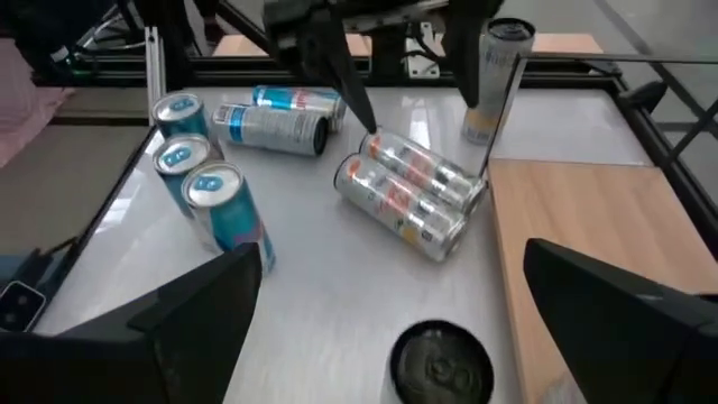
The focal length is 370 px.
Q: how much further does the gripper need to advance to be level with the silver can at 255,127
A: 39.4 cm
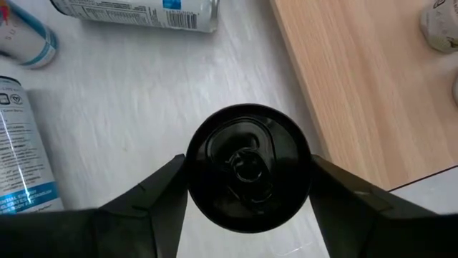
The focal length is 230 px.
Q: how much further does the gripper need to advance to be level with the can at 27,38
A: 13.5 cm
